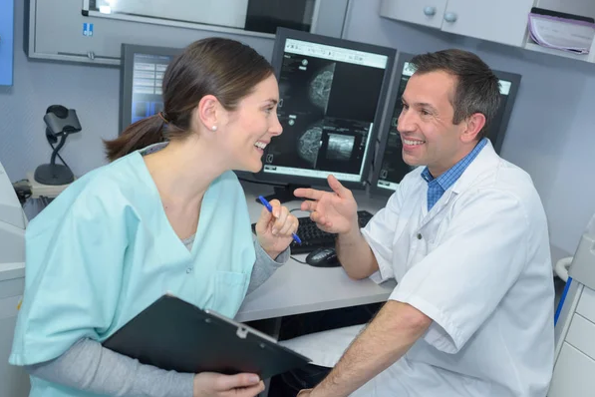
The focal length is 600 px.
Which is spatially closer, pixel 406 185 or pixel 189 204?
pixel 189 204

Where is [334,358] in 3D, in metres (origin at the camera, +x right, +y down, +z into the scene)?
(0.09, 0.41, 1.52)

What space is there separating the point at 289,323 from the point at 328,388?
75 cm

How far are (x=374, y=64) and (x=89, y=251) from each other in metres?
1.20

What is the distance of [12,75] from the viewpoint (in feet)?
5.46

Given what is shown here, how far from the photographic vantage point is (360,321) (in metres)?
2.03

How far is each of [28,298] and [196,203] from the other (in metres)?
0.38

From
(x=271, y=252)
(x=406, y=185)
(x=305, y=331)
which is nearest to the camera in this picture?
(x=271, y=252)

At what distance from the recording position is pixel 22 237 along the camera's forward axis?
1.27 metres

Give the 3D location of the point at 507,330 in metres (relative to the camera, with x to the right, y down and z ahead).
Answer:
(0.48, 0.30, 1.37)

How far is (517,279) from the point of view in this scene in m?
1.33

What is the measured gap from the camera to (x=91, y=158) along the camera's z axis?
1922 millimetres

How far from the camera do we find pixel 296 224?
4.46 ft

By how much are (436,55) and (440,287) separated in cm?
62

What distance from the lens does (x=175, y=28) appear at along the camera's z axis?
1.83 metres

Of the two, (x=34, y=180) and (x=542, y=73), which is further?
(x=542, y=73)

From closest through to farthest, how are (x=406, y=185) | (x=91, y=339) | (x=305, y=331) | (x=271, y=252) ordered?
(x=91, y=339), (x=271, y=252), (x=406, y=185), (x=305, y=331)

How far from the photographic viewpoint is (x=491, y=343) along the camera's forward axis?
1349 mm

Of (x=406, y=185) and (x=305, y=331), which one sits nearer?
(x=406, y=185)

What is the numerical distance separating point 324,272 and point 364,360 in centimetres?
41

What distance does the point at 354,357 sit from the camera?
1.23 m

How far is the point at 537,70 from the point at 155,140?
4.91ft

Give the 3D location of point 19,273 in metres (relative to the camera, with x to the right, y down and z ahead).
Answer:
(-0.59, 0.16, 1.26)
